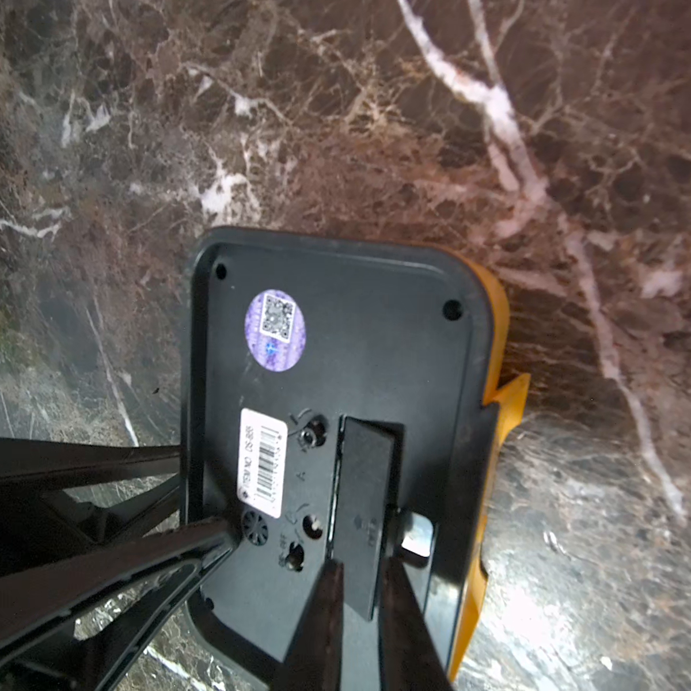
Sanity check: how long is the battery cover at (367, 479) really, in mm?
53 mm
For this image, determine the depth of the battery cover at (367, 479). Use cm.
10.8 cm
